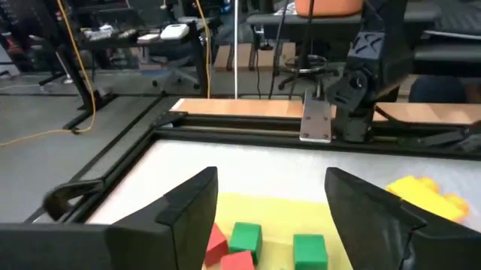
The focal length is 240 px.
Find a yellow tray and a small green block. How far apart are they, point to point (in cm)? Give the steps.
Yellow tray: at (286, 217), depth ≈ 25.8 cm
Small green block: at (310, 244), depth ≈ 23.8 cm
Offset across the image ≈ 2.8 cm
Depth offset = 25.8 − 23.8 = 2.0 cm
Total distance = √(offset across the image² + depth offset²) = √(2.8² + 2.0²) = 3.4 cm
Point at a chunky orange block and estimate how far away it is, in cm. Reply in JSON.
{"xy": [218, 247], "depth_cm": 25.2}
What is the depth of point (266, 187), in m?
0.35
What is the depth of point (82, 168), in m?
1.96
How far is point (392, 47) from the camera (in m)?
0.30
